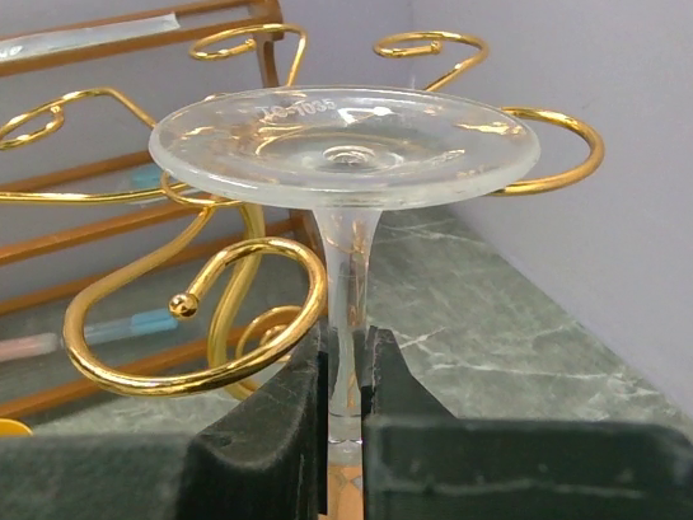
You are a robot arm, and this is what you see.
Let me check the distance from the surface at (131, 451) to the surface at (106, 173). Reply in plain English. 61.5 cm or so.
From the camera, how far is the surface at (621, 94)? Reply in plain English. The surface at (621, 94) sits about 43.2 cm away.
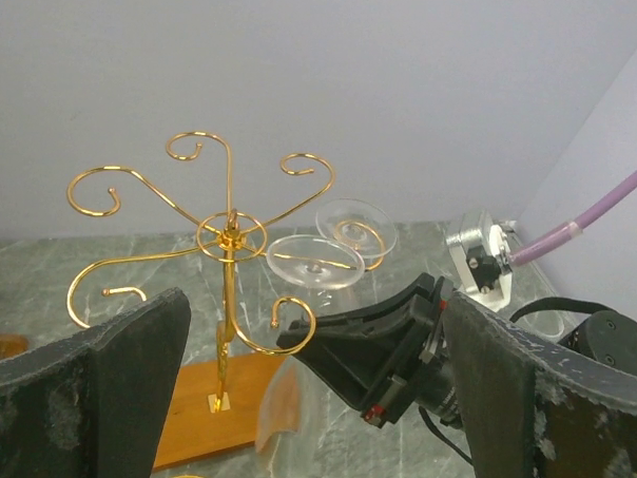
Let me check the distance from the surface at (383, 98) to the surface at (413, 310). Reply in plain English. 51.0 cm or so.
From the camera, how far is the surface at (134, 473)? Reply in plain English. The surface at (134, 473) sits about 11.0 cm away.
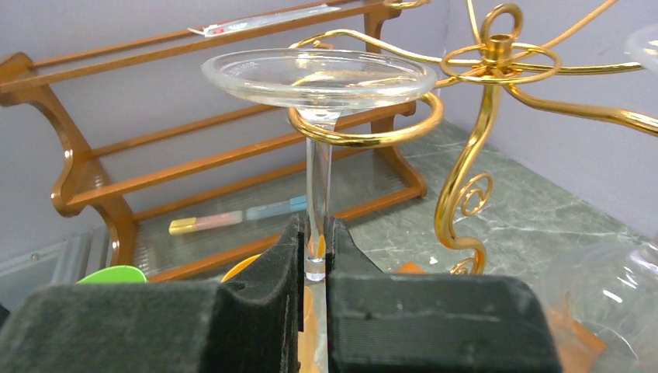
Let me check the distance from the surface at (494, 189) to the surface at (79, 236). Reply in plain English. 72.7 cm or so.
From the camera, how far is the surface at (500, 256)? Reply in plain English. The surface at (500, 256) sits about 45.9 cm away.
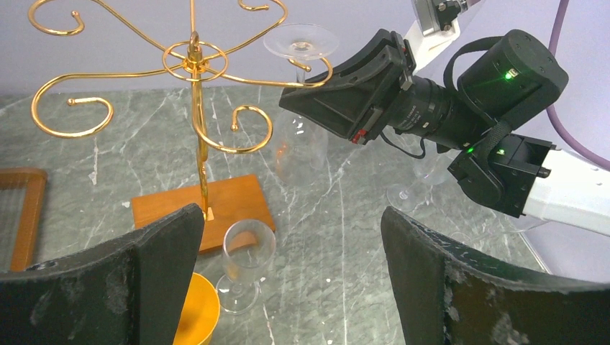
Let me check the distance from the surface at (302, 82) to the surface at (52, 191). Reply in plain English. 45.8 cm or so.
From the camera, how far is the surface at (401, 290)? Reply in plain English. The surface at (401, 290) sits about 11.9 cm away.
